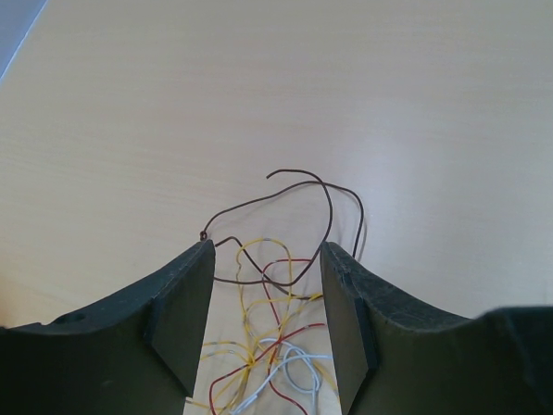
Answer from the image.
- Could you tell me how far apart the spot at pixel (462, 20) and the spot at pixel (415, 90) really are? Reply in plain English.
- Somewhere around 0.08 meters.
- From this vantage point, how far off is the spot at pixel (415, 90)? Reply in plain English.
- Its depth is about 0.30 meters.
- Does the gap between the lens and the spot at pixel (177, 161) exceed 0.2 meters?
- yes
